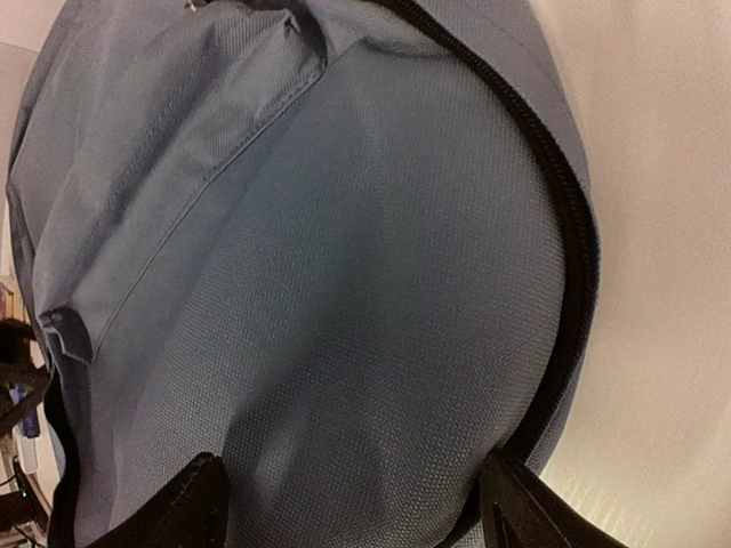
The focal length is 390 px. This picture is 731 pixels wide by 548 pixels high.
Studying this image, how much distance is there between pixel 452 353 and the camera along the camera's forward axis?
9.0cm

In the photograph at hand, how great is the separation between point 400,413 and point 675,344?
8.5 centimetres

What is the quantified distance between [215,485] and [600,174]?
135mm

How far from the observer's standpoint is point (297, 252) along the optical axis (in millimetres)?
113

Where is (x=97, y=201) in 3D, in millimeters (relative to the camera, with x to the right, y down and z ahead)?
(-116, -33, 147)

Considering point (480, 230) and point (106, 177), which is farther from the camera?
point (106, 177)

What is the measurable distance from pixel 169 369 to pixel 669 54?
20.2 centimetres

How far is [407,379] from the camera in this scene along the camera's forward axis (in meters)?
0.092

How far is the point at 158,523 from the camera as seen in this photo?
5.8 centimetres

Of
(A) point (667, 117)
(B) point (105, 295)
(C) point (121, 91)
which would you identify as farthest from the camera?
(B) point (105, 295)

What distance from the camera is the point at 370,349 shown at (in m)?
0.097

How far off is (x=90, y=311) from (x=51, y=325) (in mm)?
38

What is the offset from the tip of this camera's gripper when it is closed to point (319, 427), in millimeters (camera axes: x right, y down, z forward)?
(-12, -12, 1)

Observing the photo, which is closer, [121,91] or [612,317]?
[612,317]

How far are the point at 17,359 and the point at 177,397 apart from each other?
0.264 metres

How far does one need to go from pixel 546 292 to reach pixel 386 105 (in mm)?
69

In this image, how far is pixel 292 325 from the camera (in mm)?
107

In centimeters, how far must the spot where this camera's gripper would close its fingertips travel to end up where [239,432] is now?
3.8

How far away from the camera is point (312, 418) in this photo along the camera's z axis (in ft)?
0.318

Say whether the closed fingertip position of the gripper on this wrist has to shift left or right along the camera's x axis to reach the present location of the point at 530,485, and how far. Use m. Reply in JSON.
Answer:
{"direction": "right", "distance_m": 0.033}

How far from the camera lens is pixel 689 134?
8.5 cm

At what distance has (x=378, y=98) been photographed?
0.360 ft

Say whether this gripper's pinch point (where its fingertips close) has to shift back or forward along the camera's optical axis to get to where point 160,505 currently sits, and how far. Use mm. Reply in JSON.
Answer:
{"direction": "back", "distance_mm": 31}

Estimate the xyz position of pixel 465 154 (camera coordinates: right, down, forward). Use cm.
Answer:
(2.8, -3.1, 9.7)

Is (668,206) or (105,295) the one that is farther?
(105,295)

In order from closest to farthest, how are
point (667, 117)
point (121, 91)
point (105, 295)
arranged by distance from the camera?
point (667, 117) < point (121, 91) < point (105, 295)

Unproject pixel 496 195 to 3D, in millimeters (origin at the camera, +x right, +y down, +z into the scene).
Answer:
(35, -20, 93)
